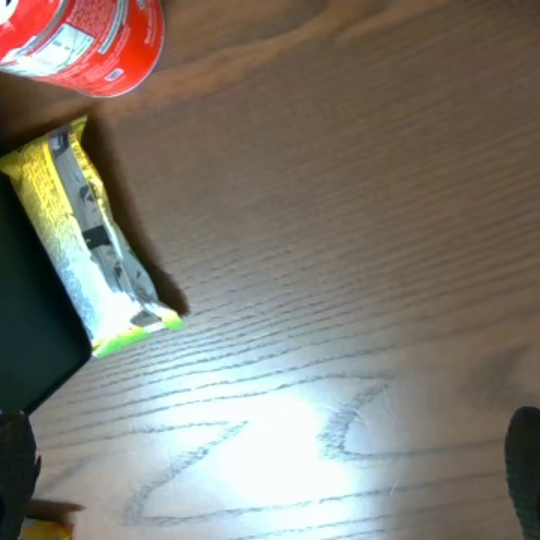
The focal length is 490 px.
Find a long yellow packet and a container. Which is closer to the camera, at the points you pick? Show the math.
Long yellow packet: at (54, 179), depth ≈ 24.6 cm
Container: at (75, 44), depth ≈ 17.7 cm
Depths: 17.7 < 24.6
Closer: container
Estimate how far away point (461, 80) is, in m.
0.24
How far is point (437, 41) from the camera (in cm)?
23.4
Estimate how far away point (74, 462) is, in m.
0.31
